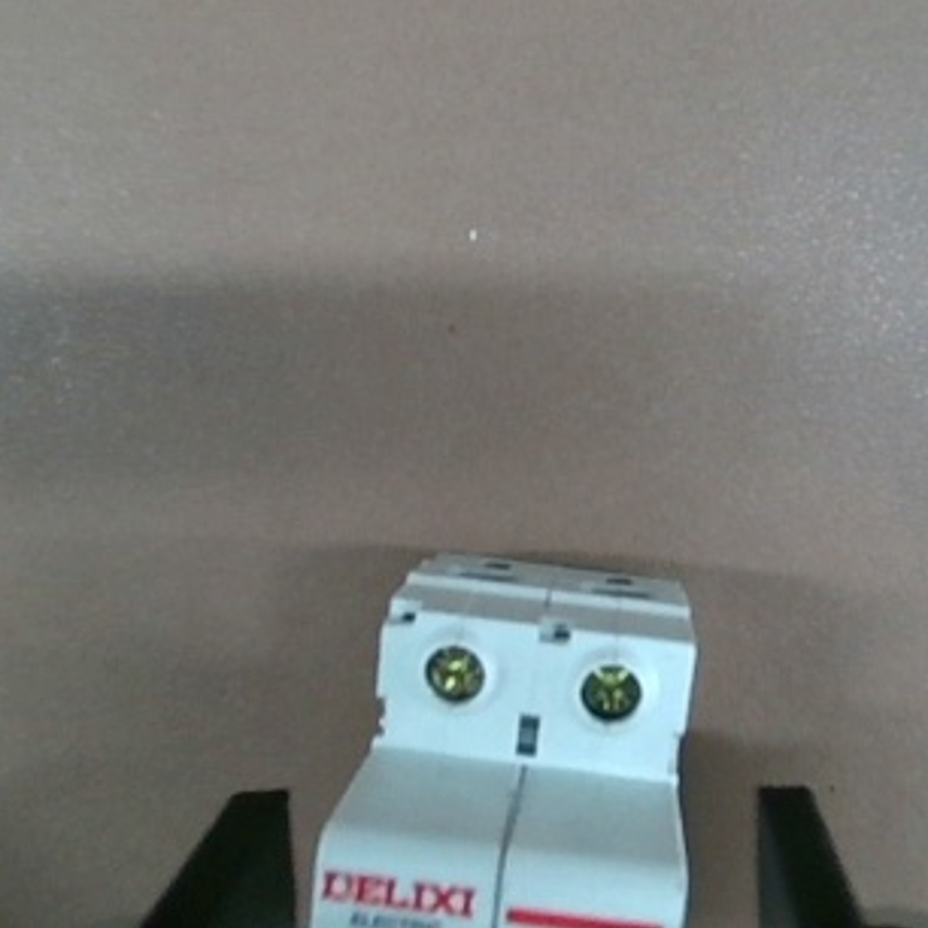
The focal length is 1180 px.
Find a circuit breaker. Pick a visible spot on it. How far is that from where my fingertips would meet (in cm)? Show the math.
Where the fingertips would meet: at (521, 838), depth ≈ 16.4 cm
Circuit breaker: at (514, 850), depth ≈ 11.5 cm
Forward = object depth − fingertip depth = 11.5 − 16.4 = -4.9 cm
Right of the fingertips ≈ 0.2 cm
Down from the fingertips ≈ -1.6 cm
Total distance = √(forward² + right² + down²) = √((-4.9)² + 0.2² + (-1.6)²) = 5.2 cm
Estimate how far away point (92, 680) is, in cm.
17.6
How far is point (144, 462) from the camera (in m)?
0.173
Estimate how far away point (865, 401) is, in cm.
16.9
